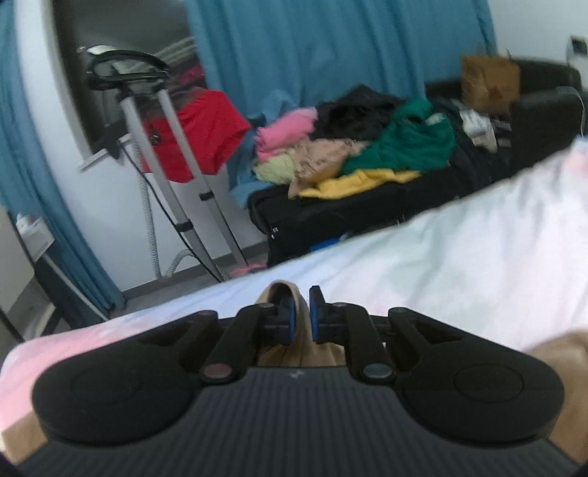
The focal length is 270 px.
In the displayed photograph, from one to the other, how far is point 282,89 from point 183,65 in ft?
1.708

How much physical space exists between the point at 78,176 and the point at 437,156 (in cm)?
163.0

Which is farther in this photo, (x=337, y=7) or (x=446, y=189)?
(x=337, y=7)

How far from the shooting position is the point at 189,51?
1.027 metres

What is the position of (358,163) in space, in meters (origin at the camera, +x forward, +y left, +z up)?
(0.795, -0.180, 0.193)

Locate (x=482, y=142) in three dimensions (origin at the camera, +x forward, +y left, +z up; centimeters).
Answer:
(75.9, -63.3, 29.6)

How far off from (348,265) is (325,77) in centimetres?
110.4

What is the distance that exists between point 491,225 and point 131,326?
0.381 m

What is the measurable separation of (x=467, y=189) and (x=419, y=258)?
2.126 ft

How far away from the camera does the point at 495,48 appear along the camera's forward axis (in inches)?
41.23

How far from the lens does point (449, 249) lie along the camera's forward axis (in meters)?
0.218

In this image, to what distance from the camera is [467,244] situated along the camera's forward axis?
21.4 cm

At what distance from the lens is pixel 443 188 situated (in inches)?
27.93

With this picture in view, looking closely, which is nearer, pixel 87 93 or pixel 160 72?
pixel 160 72

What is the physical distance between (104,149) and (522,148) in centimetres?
174.5

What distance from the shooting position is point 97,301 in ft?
4.178

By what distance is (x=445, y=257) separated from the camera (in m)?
0.213

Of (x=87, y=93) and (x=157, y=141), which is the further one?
(x=87, y=93)

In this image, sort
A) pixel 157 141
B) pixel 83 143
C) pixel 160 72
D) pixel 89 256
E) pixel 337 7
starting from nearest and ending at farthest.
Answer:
pixel 160 72, pixel 157 141, pixel 337 7, pixel 83 143, pixel 89 256

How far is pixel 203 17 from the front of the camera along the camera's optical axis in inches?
32.34

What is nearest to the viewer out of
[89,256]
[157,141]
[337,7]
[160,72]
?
[160,72]

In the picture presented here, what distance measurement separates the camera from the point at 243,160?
3.315 ft

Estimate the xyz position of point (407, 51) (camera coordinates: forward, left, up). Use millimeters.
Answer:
(1034, -519, 845)
